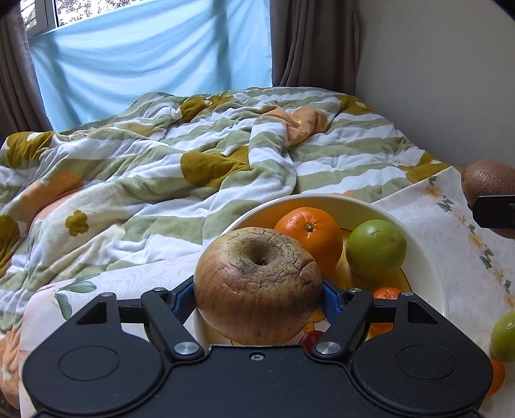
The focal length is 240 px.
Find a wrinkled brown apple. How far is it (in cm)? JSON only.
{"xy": [258, 283], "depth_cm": 10.0}
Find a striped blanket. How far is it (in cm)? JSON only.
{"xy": [144, 185], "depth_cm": 51.7}
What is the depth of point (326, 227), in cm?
17.4
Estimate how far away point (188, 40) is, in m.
0.91
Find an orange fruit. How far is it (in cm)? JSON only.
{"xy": [310, 225], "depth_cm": 17.3}
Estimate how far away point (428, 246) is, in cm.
21.2
